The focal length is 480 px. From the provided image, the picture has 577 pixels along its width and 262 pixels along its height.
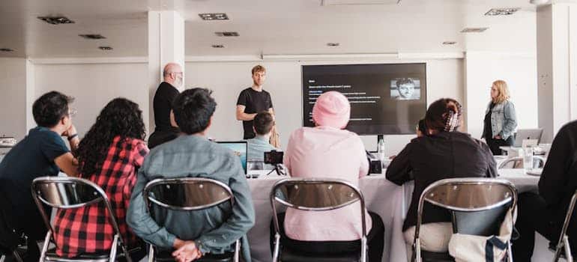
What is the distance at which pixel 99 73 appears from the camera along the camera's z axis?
32.6ft

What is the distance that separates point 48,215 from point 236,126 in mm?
7184

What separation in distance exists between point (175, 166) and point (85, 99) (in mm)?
8891

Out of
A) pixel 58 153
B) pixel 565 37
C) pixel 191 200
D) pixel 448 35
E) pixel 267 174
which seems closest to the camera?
pixel 191 200

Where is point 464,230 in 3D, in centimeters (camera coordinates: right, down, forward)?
(77, 44, 212)

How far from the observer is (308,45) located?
27.7ft

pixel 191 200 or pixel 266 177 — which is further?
pixel 266 177

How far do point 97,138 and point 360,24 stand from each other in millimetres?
5034

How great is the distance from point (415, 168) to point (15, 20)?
19.8 ft

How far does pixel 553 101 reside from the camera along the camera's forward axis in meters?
5.66

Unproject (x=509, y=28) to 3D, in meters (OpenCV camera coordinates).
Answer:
(3.20, -1.49, 7.02)

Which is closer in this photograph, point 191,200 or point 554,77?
point 191,200

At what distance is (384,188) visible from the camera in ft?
8.13

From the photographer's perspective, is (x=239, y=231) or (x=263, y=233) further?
(x=263, y=233)

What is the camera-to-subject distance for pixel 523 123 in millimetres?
9648

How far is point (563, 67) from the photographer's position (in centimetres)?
563

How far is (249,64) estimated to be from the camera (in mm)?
9680

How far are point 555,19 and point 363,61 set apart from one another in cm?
422

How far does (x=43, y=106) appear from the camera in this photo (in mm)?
2584

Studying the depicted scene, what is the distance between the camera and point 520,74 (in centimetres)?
964

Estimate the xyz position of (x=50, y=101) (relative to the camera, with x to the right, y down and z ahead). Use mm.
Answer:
(-1282, -160, 2605)

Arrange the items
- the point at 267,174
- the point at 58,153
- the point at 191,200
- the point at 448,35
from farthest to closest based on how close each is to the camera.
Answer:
the point at 448,35 → the point at 267,174 → the point at 58,153 → the point at 191,200

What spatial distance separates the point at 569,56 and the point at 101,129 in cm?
539
